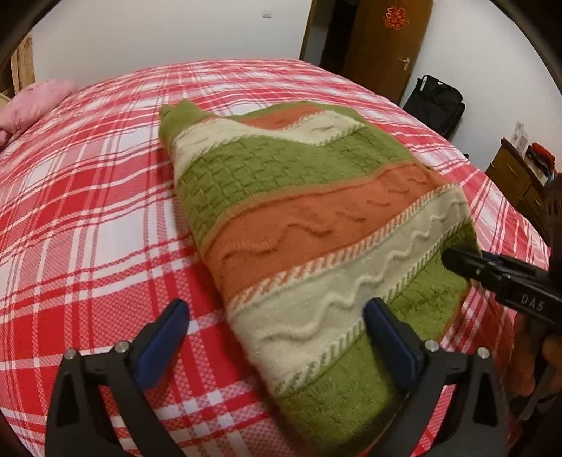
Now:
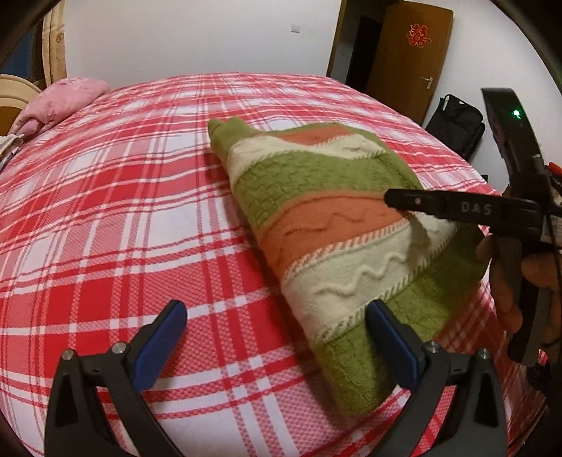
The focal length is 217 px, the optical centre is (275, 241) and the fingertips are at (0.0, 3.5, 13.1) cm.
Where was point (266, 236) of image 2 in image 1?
[207, 255]
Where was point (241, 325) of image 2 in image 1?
[195, 356]
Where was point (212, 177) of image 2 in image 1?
[163, 176]
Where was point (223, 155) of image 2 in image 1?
[169, 149]
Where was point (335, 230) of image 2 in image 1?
[290, 250]
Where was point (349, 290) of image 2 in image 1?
[309, 331]
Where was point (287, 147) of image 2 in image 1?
[239, 132]
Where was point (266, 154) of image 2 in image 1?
[210, 144]
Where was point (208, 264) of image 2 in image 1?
[155, 284]
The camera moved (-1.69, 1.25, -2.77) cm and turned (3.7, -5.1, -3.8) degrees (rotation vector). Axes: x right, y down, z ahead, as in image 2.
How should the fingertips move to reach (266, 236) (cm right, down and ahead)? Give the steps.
In image 1: (207, 255)
Lens distortion: small
Corrected for the turn = (207, 255) rotated by (-3.7, 5.1, 3.8) degrees = (226, 265)
Shift in x = 226 - 266 = -40 px
Pixels from centre = 226 - 275 = -49 px
Depth = (focal length * move right - pixels from centre * move ahead) / shift = (217 * (-1.69) - (-49) * (-2.77)) / (-40) = (-366.73 - 135.73) / (-40) = -502.46 / (-40) = 12.6 cm
Right of the camera = (x - centre x) * depth / focal length = (266 - 275) * 12.6 / 217 = -0.5 cm
Down from the camera = (y - centre y) * depth / focal length = (236 - 241) * 12.6 / 217 = -0.3 cm
Offset = (right, down, depth) - fingertips = (-0.5, -0.3, 12.6) - (0.0, 3.5, 13.1) = (-0.5, -3.8, -0.5) cm
Would the fingertips close on that exact spot? no
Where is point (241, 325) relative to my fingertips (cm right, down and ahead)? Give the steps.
In image 1: (195, 356)
Lens distortion: too large to triangulate
Depth ≈ 12.2 cm
Right of the camera ≈ -2.0 cm
Down from the camera ≈ 5.1 cm
Offset = (right, down, depth) - fingertips = (-2.0, 5.1, 12.2) - (0.0, 3.5, 13.1) = (-2.0, 1.6, -0.9) cm
Would the fingertips close on that exact spot? maybe
